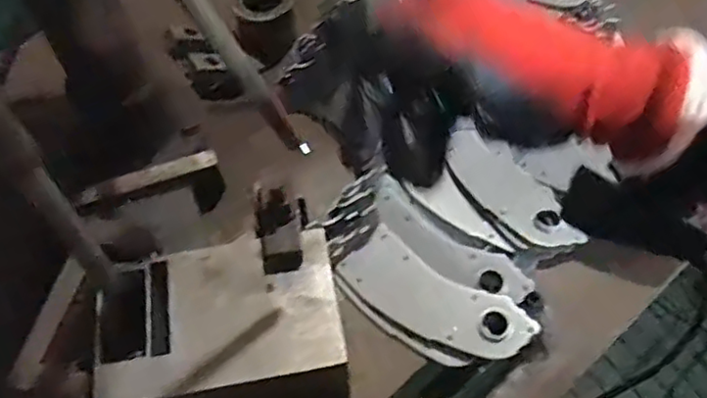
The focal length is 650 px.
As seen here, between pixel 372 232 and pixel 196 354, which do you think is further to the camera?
pixel 372 232

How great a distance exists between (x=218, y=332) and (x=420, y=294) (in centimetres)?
17.9

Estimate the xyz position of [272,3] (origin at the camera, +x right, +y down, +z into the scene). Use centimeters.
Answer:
(-10.3, -24.9, 83.3)

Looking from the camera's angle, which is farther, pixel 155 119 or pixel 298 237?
pixel 155 119

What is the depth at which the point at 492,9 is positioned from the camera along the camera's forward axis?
28.7cm

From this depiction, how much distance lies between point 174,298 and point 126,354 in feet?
0.175

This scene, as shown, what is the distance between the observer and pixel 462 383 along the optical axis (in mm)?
555

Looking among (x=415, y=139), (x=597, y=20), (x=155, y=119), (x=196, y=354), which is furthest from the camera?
(x=597, y=20)

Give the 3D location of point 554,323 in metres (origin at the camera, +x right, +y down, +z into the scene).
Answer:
(0.201, 0.125, 0.651)

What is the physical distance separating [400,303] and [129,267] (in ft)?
0.743

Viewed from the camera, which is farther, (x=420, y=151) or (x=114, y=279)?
(x=114, y=279)

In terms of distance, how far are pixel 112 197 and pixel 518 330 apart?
1.245 ft

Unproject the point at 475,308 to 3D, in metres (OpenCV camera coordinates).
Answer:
(0.103, 0.092, 0.550)

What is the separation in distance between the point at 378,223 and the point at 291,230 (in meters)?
0.117

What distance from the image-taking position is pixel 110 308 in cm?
49.9

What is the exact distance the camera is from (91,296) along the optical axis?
497mm

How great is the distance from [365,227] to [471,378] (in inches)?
6.30

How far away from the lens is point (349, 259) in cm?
59.6

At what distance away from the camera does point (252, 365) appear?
473 millimetres

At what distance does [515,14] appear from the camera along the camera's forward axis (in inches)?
11.16

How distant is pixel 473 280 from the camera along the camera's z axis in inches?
22.63

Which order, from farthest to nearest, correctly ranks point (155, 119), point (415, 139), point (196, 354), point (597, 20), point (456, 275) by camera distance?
point (597, 20)
point (155, 119)
point (456, 275)
point (196, 354)
point (415, 139)

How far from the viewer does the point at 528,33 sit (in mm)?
279
